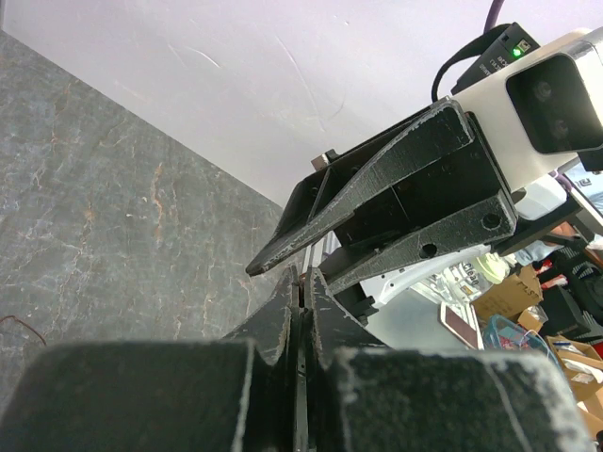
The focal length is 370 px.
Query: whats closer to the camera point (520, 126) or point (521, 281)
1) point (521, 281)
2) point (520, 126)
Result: 2) point (520, 126)
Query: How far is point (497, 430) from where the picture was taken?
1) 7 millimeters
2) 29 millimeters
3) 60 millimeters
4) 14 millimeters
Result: 2) 29 millimeters
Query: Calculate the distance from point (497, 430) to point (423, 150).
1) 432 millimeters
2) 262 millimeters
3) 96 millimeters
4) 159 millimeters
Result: 4) 159 millimeters
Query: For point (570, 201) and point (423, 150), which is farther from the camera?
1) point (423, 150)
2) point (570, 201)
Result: 2) point (570, 201)
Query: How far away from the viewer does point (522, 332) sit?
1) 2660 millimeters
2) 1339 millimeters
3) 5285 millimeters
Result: 2) 1339 millimeters
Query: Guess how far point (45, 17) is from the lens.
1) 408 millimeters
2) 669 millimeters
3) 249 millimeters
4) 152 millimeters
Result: 2) 669 millimeters
